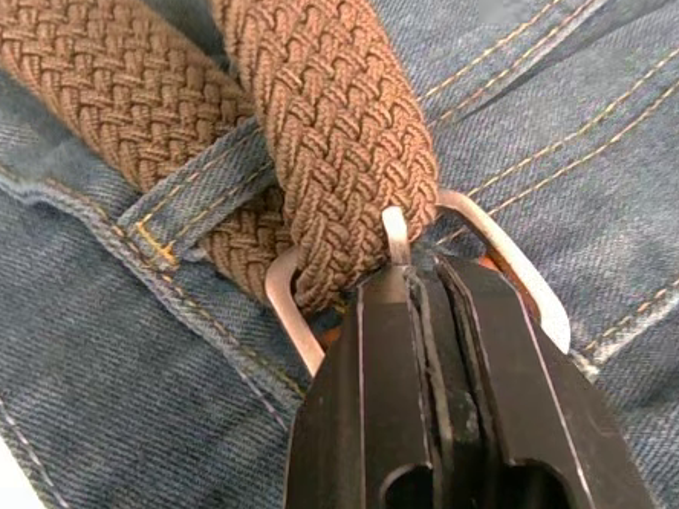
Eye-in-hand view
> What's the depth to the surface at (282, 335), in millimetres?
104
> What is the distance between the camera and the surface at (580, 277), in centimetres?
10.3
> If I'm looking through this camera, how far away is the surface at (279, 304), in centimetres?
9.5
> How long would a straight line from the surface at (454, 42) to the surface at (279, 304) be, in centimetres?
8.0
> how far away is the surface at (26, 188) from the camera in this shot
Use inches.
4.7
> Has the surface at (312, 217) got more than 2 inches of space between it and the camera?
yes
